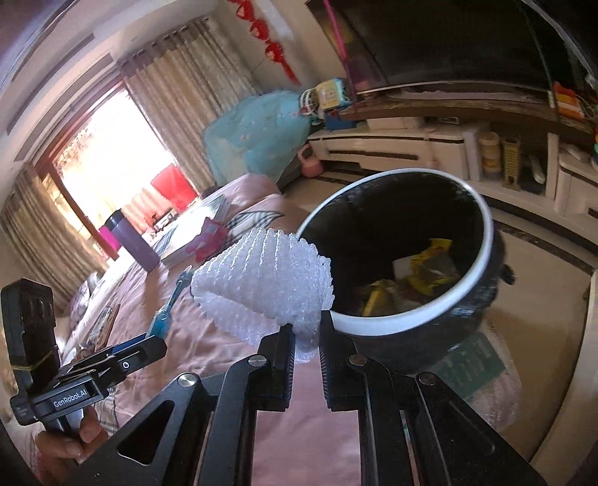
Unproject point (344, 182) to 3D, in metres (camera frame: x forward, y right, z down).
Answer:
(1.413, 0.261, -0.474)

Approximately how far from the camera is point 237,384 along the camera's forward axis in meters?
0.06

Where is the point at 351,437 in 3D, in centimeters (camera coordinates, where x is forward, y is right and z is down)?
(10.9, 3.0, 11.4)

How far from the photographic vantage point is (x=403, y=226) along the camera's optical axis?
0.27 metres

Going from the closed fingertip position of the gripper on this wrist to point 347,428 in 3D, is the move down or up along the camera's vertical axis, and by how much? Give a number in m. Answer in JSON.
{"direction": "down", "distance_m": 0.073}

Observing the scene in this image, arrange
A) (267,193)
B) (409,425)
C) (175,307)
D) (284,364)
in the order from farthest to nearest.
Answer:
(267,193), (175,307), (284,364), (409,425)

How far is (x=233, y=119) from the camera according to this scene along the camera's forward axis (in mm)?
1747

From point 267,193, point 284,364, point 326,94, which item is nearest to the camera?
point 284,364

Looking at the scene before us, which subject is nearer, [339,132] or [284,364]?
[284,364]

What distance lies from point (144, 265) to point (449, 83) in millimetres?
1285

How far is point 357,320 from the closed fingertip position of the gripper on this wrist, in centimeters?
4.1

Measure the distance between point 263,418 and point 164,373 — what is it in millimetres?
171

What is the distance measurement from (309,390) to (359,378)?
3.71 inches

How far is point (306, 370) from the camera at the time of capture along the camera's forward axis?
15.5 centimetres

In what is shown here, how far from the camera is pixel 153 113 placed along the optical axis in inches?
62.88

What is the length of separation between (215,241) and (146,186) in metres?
3.60

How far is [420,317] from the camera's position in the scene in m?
0.13

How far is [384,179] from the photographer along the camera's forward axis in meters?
0.26

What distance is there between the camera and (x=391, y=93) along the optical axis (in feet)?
3.07

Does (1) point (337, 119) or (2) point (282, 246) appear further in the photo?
(1) point (337, 119)

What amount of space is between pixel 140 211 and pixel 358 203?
389.9 cm

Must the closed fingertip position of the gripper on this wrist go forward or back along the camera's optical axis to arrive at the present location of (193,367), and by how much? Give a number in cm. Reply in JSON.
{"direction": "forward", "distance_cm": 8.3}

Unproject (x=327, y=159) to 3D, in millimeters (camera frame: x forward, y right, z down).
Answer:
(1512, 172, -680)

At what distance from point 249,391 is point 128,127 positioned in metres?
3.75

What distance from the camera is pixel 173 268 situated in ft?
1.44

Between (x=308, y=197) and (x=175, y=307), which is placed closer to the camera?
(x=175, y=307)

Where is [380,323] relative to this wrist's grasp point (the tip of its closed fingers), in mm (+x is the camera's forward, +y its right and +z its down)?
(11, 49, 7)
